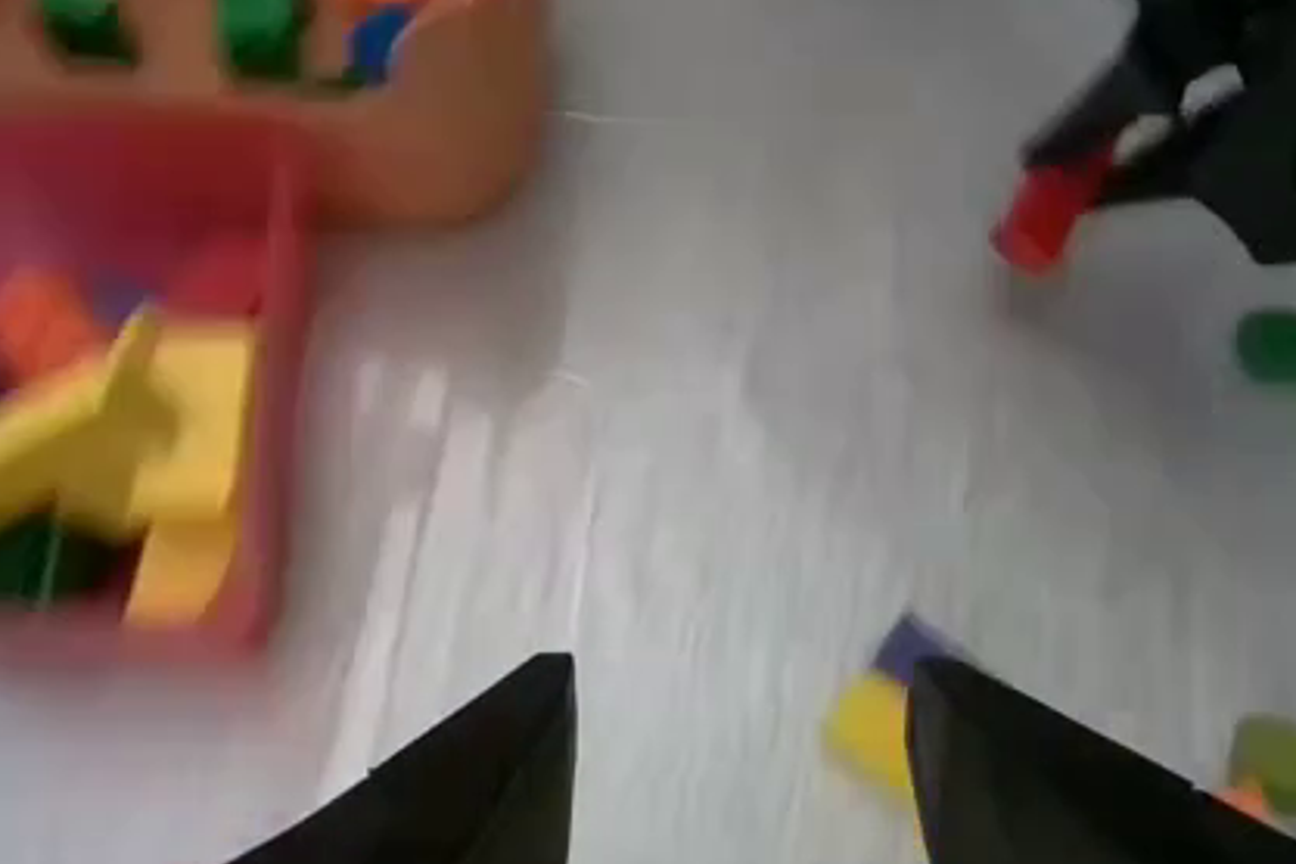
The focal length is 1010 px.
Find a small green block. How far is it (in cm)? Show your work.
Position in the image: (79, 13)
Endpoints: (41, 24), (122, 24)
Size in the image = 122 - 41 = 81 px
Actual size ~ 3.4 cm
Depth = focal length * actual size / size in the image = 1010 * 3.4 / 81 = 42.4 cm
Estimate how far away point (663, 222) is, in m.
0.42
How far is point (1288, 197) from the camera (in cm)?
27.9
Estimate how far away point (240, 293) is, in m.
0.38
